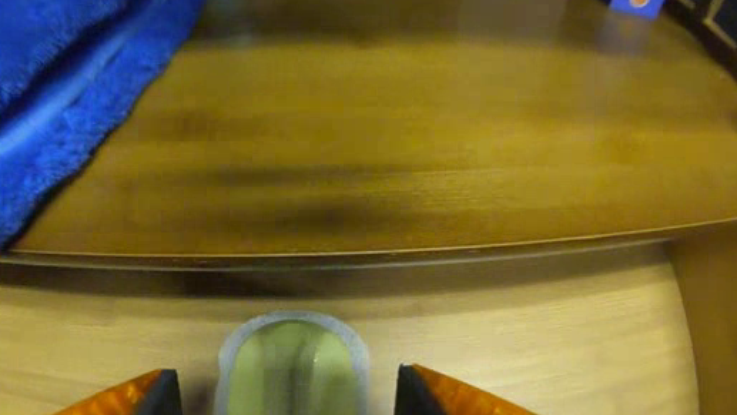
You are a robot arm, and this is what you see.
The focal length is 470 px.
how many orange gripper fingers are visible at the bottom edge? two
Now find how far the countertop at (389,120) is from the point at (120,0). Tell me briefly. My estimate is 12 cm.
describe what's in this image A wooden surface with a fuzzy blue cloth on it sits above a lighter wood area, where a green rounded thing with a grey rim is visible between two orange gripper fingers.
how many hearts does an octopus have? An octopus has three hearts.
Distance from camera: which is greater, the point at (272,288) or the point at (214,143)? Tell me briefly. Looks like the point at (272,288).
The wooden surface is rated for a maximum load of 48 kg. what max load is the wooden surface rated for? The wooden surface is rated for 48 kg.
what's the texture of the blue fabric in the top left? fuzzy, plush
